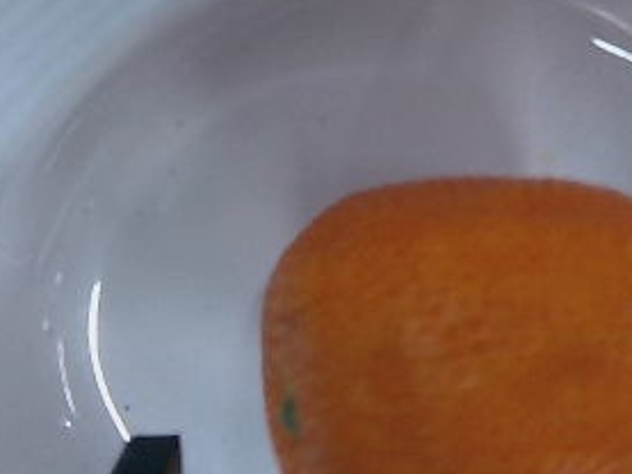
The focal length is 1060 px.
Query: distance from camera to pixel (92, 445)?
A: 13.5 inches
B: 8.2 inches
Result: B: 8.2 inches
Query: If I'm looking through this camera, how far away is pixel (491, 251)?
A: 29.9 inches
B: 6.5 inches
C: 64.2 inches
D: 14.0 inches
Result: B: 6.5 inches
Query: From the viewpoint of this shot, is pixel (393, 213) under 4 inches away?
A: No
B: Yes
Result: A: No
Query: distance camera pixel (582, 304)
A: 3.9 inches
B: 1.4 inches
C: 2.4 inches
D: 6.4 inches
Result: D: 6.4 inches
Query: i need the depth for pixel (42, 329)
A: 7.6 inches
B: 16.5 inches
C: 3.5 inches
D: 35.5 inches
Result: A: 7.6 inches
